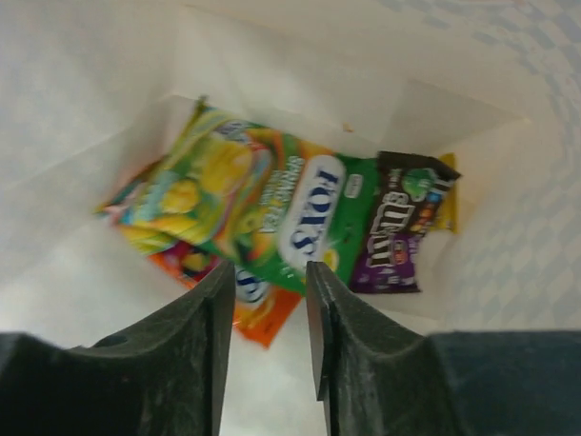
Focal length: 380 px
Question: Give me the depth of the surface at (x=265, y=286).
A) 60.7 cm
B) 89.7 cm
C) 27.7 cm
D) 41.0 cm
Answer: C) 27.7 cm

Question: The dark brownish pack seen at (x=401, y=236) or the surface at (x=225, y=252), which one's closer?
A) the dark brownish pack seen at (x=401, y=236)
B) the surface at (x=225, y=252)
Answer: B) the surface at (x=225, y=252)

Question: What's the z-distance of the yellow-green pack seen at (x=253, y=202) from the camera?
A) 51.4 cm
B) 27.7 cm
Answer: B) 27.7 cm

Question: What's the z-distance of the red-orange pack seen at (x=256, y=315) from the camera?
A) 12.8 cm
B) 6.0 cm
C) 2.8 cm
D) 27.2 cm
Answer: D) 27.2 cm

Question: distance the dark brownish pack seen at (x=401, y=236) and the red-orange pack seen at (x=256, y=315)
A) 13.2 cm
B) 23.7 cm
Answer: A) 13.2 cm

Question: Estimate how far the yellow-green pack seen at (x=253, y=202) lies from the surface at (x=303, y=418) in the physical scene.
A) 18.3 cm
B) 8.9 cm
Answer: A) 18.3 cm

